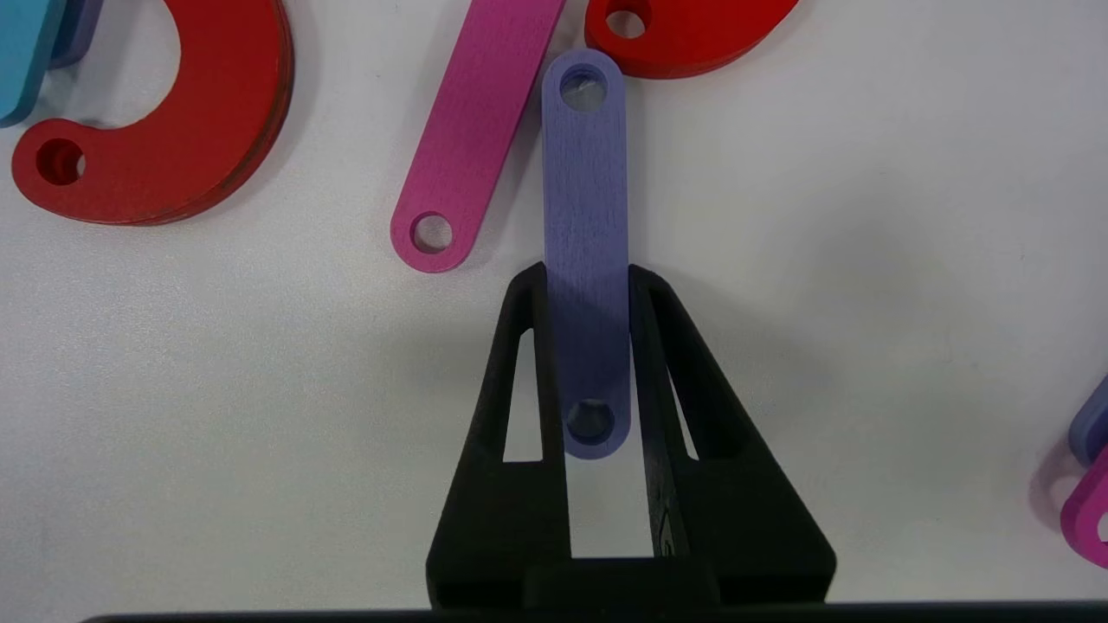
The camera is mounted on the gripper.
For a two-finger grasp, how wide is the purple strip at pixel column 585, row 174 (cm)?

1.6 centimetres wide.

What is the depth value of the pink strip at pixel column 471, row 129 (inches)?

4.6 inches or so.

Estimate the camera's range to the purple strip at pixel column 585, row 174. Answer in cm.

11.0 centimetres from the camera.

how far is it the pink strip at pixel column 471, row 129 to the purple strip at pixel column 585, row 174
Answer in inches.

Somewhere around 1.1 inches.

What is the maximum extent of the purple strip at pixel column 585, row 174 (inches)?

I'd put the purple strip at pixel column 585, row 174 at 3.3 inches.

